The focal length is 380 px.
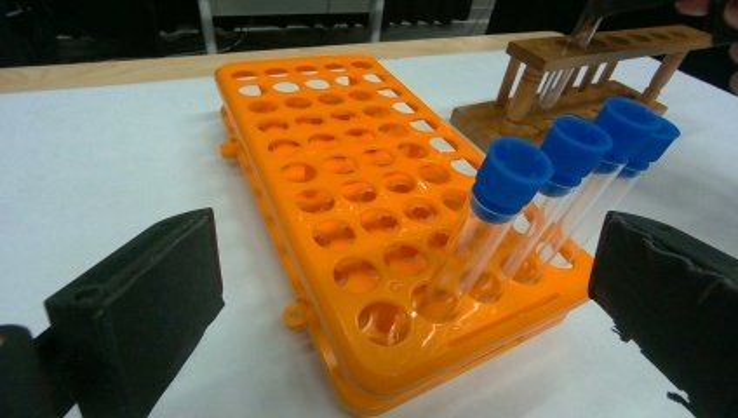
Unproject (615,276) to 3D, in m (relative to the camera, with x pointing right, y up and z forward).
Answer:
(0.052, -0.014, 0.080)

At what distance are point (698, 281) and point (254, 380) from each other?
157 mm

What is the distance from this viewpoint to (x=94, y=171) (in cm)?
24.2

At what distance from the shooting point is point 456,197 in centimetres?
19.6

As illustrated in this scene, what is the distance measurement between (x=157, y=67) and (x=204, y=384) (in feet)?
1.18

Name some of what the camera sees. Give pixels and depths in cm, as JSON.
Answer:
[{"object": "tubes", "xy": [509, 175], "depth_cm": 8.9}, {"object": "orange rack", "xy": [331, 175], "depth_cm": 19.2}]

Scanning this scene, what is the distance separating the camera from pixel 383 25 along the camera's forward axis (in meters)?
2.35

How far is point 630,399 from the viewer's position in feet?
0.58

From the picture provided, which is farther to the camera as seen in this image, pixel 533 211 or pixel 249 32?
pixel 249 32

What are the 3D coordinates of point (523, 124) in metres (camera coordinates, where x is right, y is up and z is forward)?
(0.133, 0.074, 0.327)

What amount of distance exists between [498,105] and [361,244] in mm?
240

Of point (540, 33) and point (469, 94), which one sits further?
point (540, 33)

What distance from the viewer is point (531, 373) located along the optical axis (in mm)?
179

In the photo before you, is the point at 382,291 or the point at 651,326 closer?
the point at 651,326

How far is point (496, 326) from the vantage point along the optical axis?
141mm

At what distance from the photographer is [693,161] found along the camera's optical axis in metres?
0.35

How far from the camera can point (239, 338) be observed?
0.572ft

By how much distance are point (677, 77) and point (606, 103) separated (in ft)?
1.79
